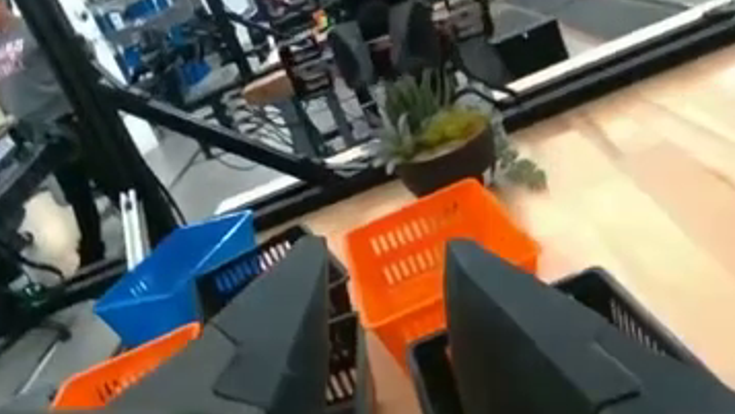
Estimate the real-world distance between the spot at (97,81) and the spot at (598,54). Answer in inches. 23.4in.
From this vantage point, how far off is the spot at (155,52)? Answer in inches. 96.5in.
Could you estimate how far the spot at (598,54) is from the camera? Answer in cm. 81.3cm.
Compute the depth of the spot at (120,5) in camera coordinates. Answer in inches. 154.2in.
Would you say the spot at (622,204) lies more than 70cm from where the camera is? No.
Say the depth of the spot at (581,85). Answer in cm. 74.9cm.
